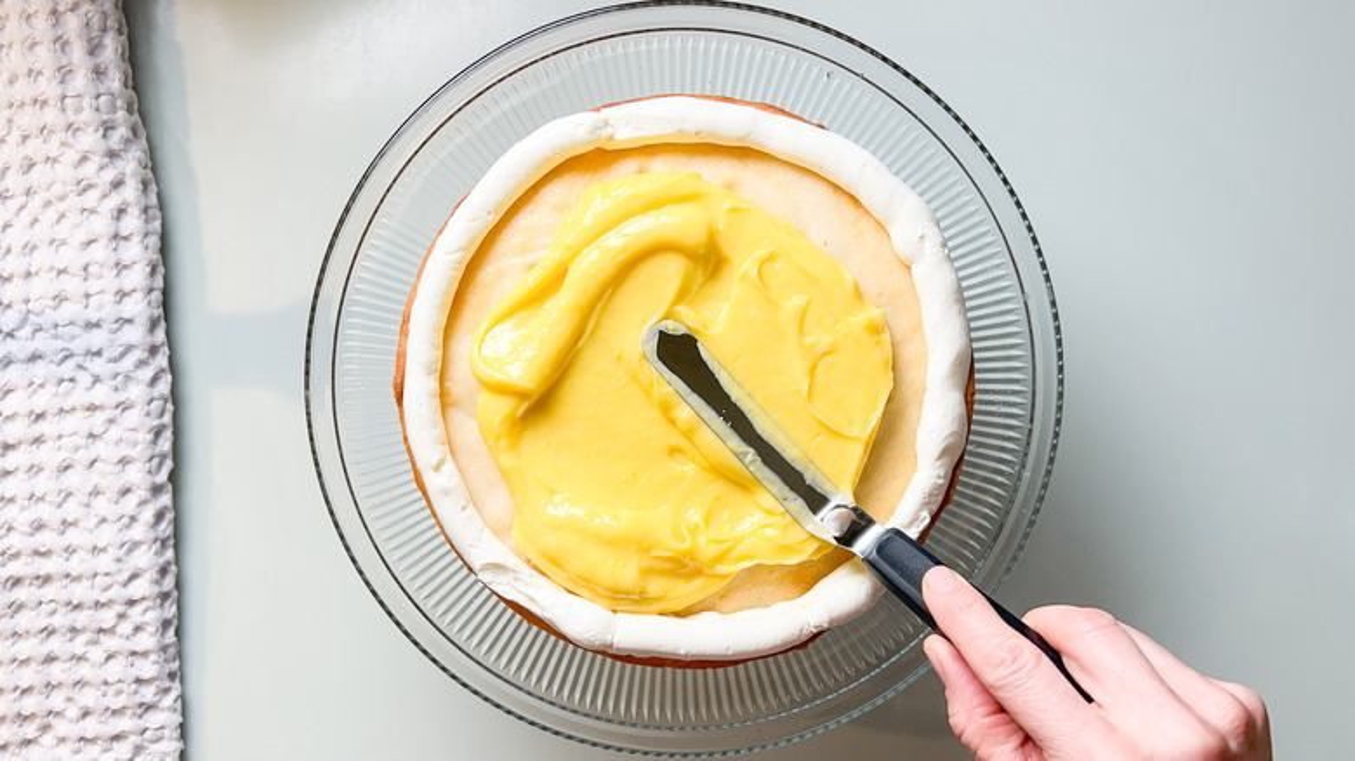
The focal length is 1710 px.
[request] Taking depth into account, what's the distance between the white buttercream border at column 688, row 127 and the black spatula handle at column 909, row 589?
[reply] 20 cm
[request] Taking depth into account, what's the distance between the offset spatula at column 801, row 476 and the spot at pixel column 89, row 549?
[reply] 34 cm
[request] Taking depth into account, what's the distance between the spot at pixel column 1196, row 231 and the spot at pixel column 155, row 377?
[reply] 47 cm
[request] Check if the spot at pixel column 155, row 377 is closer to camera than the white buttercream border. Write 1 for yes and 0 for no.
[reply] 0
[request] Looking at this photo, what's the depth of the spot at pixel column 1196, row 231?
[reply] 77 cm
[request] Find the distance between the black spatula handle and the camera.
[reply] 62 cm
